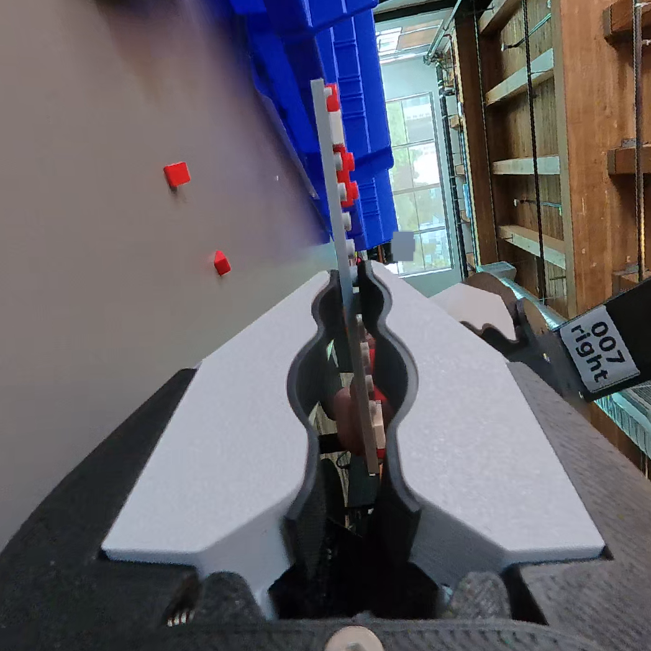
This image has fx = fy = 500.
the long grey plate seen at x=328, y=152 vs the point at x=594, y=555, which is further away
The long grey plate seen at x=328, y=152 is the farther one.

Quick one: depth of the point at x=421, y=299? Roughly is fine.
0.11 m, roughly.

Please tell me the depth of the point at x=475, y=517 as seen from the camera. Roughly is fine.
Looks like 0.07 m.

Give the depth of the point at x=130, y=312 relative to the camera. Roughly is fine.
Roughly 0.15 m from the viewpoint.

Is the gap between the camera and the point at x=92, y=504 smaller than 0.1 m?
yes

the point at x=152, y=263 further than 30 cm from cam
no

